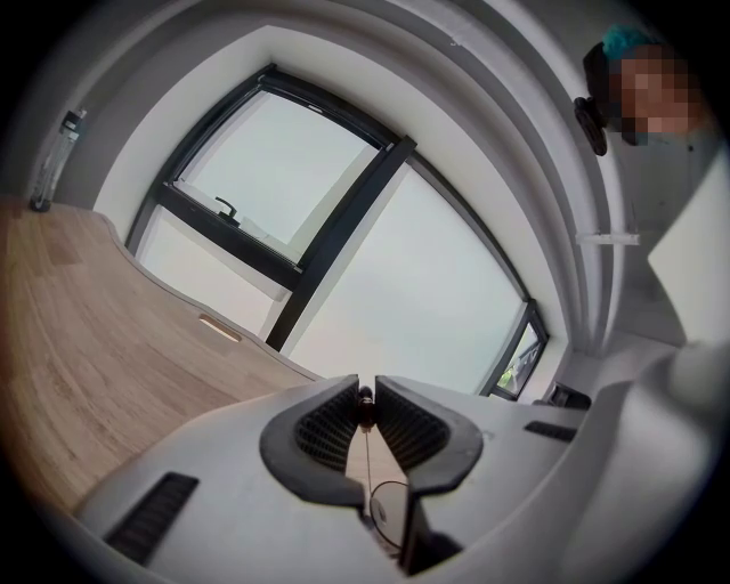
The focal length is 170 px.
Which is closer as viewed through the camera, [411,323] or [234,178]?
[234,178]

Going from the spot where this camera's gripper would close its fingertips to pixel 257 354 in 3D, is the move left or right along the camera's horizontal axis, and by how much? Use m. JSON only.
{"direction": "left", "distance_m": 0.257}

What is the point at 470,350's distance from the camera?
3.774 ft

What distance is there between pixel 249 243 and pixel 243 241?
0.03 m

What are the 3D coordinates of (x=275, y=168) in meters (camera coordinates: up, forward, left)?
(0.581, 0.652, 0.417)

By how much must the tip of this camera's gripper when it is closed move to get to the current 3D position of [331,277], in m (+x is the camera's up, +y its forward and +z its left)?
(0.120, 0.692, 0.165)

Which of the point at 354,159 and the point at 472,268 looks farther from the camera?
the point at 472,268

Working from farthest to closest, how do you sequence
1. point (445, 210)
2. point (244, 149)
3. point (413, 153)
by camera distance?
point (445, 210)
point (413, 153)
point (244, 149)

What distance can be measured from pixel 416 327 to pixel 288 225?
873 mm

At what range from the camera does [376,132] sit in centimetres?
69.2

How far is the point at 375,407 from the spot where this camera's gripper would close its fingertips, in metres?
0.03

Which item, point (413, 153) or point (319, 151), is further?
point (413, 153)

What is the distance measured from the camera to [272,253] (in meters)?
0.67

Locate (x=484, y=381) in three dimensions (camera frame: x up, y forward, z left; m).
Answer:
(-0.808, 1.264, -1.075)

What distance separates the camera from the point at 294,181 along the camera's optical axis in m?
0.69

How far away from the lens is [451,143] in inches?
24.06

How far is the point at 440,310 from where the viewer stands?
1.01 m

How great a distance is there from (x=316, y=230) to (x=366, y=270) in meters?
0.31

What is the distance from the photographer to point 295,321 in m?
0.69

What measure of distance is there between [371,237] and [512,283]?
1.29 m

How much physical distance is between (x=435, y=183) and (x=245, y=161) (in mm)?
1006

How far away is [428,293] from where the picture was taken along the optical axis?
96.6 centimetres

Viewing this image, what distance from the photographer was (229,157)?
0.58 meters

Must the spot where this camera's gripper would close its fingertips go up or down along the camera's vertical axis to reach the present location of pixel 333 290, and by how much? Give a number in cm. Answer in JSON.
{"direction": "up", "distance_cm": 6.1}

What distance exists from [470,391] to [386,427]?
1685 mm

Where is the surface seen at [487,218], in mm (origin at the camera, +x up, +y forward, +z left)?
(467, 908, -779)

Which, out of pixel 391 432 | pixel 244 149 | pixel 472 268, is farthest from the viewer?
pixel 472 268
